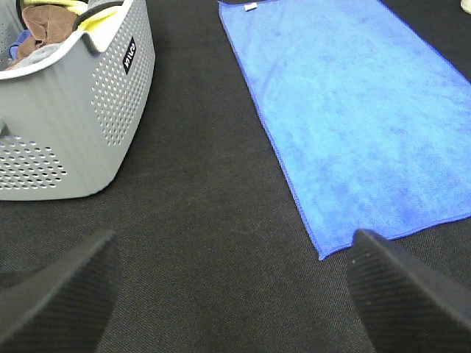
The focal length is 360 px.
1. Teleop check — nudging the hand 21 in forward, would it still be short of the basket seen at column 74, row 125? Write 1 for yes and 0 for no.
0
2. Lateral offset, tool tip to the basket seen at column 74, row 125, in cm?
15.7 cm to the left
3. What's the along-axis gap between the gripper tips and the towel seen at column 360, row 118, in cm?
Roughly 40.4 cm
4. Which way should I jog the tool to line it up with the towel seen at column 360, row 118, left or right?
Right
